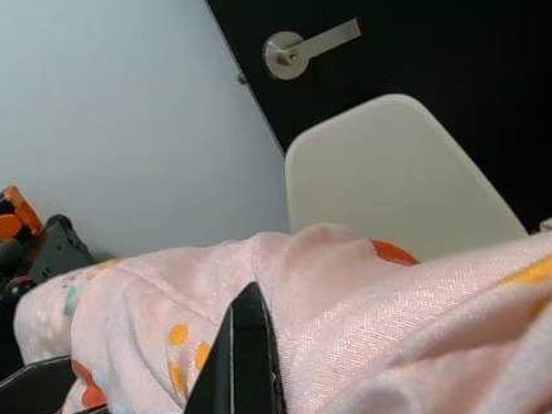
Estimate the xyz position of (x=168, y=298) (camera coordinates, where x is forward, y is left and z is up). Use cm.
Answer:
(13.2, 2.8, -2.4)

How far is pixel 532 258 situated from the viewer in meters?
0.065

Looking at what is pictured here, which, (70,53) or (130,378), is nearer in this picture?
(130,378)

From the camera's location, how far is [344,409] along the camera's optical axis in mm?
64

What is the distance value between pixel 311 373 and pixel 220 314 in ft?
0.152

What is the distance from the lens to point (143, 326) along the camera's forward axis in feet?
0.425

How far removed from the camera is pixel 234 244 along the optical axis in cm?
13.8

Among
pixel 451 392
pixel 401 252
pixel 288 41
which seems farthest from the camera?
pixel 288 41

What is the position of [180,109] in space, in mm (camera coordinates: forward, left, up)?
(885, 164, 167)

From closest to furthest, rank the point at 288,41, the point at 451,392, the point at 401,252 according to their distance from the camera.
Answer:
the point at 451,392 → the point at 401,252 → the point at 288,41

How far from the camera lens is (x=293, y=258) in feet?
0.380

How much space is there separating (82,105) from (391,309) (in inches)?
35.17

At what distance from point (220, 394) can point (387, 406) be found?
0.086 ft

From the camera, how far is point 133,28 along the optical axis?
84.7 cm

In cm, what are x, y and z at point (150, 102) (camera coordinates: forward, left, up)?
(87.8, 21.6, 17.8)

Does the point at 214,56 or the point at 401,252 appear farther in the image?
the point at 214,56

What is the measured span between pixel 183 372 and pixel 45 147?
0.878m

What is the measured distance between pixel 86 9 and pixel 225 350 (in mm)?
879

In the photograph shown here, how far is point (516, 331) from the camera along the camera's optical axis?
6.3 cm

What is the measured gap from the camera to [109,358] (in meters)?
0.136

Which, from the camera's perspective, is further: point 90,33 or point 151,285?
point 90,33

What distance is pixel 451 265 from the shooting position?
72mm

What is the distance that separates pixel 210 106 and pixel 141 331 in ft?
2.588
